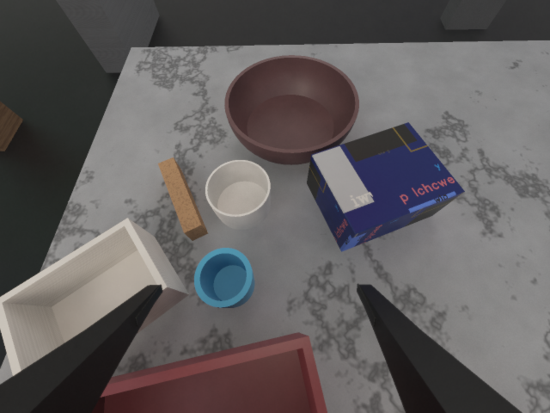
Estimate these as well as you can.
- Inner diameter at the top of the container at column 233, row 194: 5 centimeters
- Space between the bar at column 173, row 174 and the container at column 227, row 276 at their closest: 3 centimeters
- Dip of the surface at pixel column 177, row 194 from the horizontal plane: 0°
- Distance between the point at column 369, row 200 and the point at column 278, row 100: 17 centimeters
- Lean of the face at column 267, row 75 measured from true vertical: 15°
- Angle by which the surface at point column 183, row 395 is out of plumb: 90°
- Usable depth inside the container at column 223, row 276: 3 centimeters
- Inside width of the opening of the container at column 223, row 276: 3 centimeters
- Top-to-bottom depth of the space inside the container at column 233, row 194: 3 centimeters
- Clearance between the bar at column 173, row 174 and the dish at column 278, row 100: 6 centimeters
